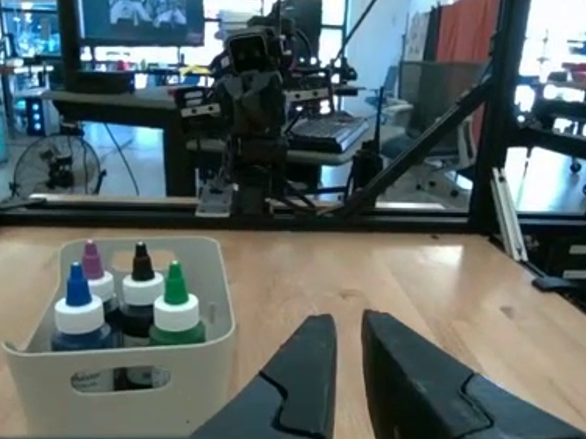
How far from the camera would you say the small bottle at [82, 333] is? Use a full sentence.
From where the picture was taken, the small bottle at [82, 333] is about 11.7 inches away.

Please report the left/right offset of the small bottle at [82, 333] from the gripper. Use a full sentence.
Seen from the wrist camera, the small bottle at [82, 333] is offset from the fingertips by 5.4 inches to the left.

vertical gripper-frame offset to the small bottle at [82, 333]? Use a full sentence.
In the wrist camera image, the vertical offset of the small bottle at [82, 333] from the gripper's pointing line is 3.9 inches down.

